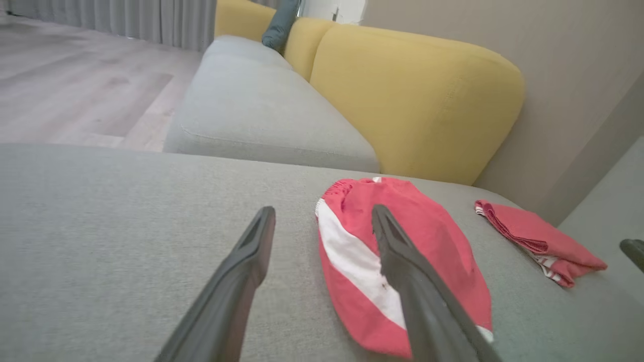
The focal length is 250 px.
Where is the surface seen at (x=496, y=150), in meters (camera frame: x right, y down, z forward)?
(0.534, -0.128, 0.736)

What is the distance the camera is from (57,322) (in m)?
0.16

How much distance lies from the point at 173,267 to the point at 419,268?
0.707 ft

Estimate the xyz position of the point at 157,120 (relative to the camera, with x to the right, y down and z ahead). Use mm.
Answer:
(-852, -370, 1253)

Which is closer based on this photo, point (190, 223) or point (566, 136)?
point (190, 223)

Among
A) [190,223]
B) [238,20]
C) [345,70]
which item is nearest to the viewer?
[190,223]

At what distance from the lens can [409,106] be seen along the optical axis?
694 mm

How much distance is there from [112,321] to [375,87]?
0.89 meters

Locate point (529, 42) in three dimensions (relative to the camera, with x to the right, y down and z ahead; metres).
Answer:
(0.592, -0.426, 0.666)

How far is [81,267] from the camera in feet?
0.62

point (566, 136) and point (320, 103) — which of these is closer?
point (566, 136)

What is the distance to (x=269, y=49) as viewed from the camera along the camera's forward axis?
6.799 feet

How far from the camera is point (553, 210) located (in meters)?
0.71

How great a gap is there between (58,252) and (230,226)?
0.467 ft

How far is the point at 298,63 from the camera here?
1750mm

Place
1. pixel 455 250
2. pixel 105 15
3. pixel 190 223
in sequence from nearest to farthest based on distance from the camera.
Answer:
pixel 455 250, pixel 190 223, pixel 105 15

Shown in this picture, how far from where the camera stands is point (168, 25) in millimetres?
2871

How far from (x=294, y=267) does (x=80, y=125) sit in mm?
1334

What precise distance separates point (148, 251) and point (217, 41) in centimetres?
214.7

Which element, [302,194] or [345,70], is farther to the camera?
[345,70]

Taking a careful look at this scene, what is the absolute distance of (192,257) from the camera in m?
0.23

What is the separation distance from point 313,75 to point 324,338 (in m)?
1.53

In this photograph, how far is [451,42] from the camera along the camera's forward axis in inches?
25.84
